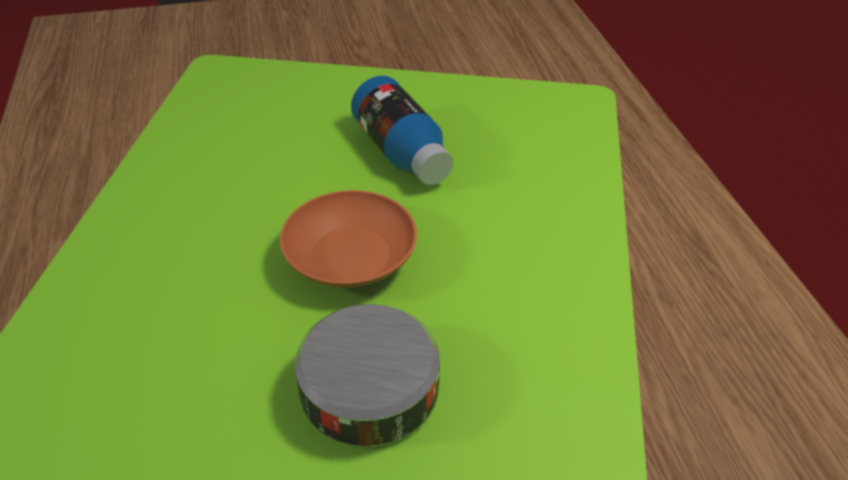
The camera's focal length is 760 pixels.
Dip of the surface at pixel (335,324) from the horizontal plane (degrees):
0°
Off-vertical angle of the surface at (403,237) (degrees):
46°
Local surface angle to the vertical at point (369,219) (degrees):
53°
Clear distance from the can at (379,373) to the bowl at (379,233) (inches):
1.0 inches
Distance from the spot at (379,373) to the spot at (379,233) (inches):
5.9 inches
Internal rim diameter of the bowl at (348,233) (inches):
3.6 inches
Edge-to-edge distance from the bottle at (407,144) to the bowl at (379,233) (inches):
1.5 inches
